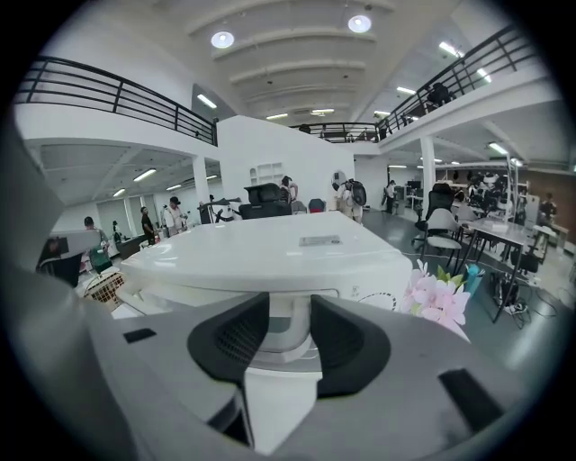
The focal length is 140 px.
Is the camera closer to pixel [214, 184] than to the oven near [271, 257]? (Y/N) N
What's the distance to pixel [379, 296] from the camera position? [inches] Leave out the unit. 4.0
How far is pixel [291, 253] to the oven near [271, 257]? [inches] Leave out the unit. 0.8
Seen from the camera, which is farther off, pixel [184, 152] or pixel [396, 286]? pixel [184, 152]
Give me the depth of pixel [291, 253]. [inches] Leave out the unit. 5.5
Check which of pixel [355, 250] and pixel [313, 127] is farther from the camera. pixel [313, 127]
